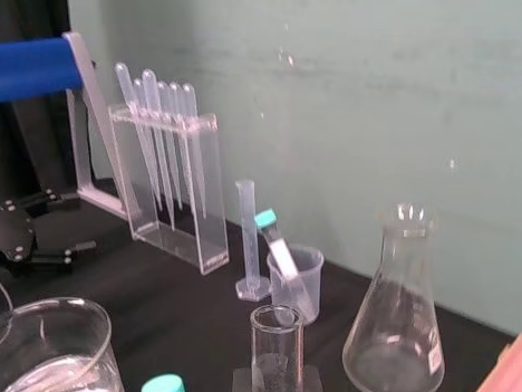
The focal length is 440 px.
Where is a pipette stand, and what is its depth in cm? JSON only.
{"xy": [202, 250], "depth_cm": 53.7}
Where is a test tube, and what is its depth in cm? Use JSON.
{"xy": [276, 365], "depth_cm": 14.6}
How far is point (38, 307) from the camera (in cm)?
29.9
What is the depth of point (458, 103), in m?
0.626
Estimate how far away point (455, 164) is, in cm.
66.1
